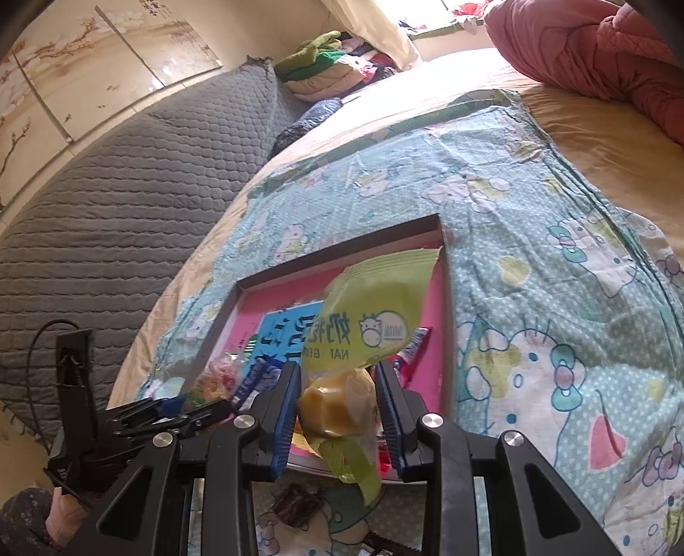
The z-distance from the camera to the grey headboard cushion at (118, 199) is 607 mm.
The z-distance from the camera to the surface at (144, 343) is 514 mm.
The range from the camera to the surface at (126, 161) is 640 mm.
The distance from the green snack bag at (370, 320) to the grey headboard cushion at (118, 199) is 889 mm.
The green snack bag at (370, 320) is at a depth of 106 mm.
